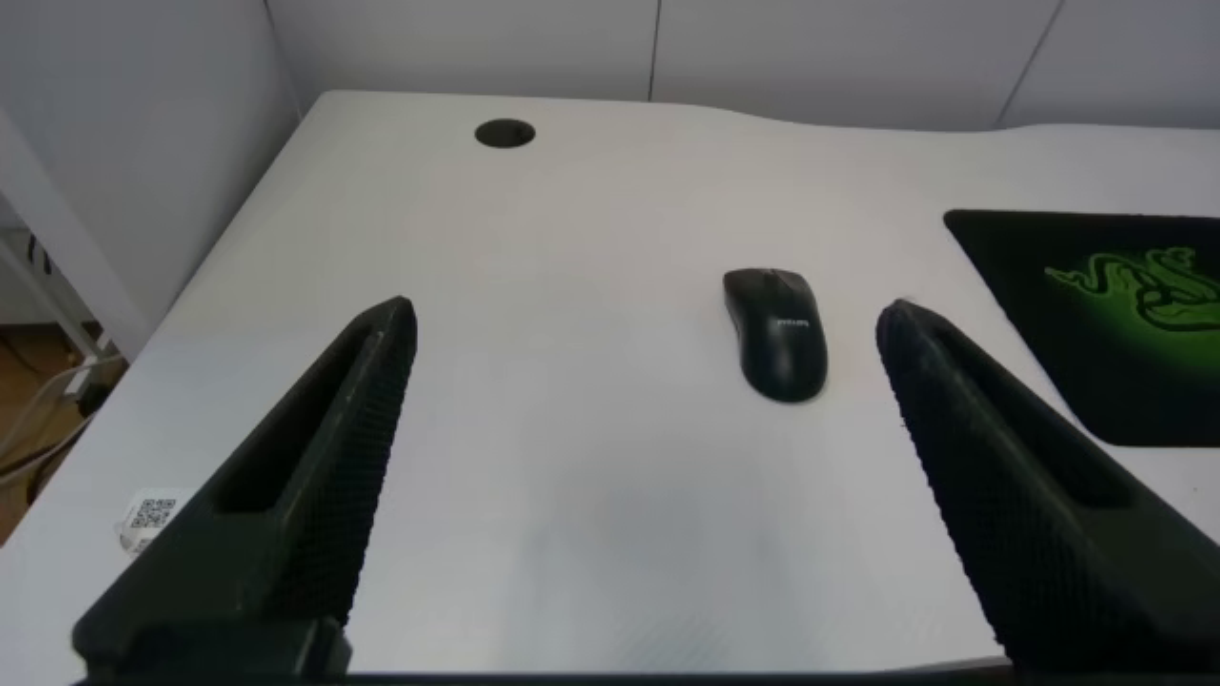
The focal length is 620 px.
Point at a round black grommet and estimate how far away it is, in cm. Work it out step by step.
Pixel: (504, 132)
Edge pixels: (475, 133), (534, 133)
Size in pixels = 534 − 475 = 59 px
Actual size ≈ 5.7 cm
Distance = focal length × actual size ÷ size in pixels = 620 × 5.7 ÷ 59 = 59.9 cm
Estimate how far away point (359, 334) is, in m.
0.108
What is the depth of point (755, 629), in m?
0.286
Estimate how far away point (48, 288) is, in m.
1.166
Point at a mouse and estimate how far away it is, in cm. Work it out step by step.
Pixel: (774, 332)
Edge pixels: (741, 343), (820, 323)
Size in pixels = √((820 − 741)² + (343 − 323)²) = 81 px
Actual size ≈ 5.1 cm
Distance = focal length × actual size ÷ size in pixels = 620 × 5.1 ÷ 81 = 39.0 cm
